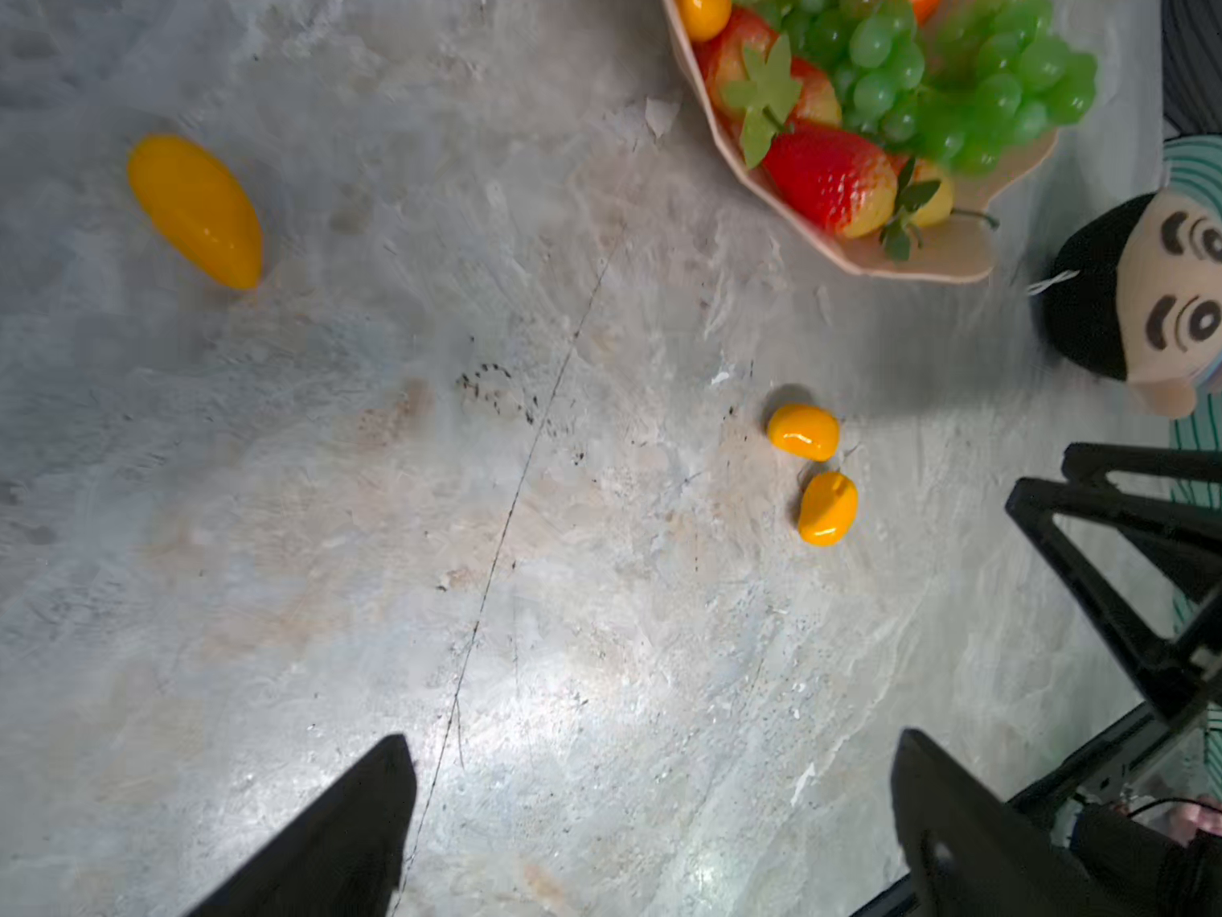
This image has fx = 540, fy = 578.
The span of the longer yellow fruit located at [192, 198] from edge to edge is 23 millimetres.
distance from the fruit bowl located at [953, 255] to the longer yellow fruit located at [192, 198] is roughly 283 millimetres
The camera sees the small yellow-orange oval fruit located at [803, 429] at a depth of 260 millimetres.
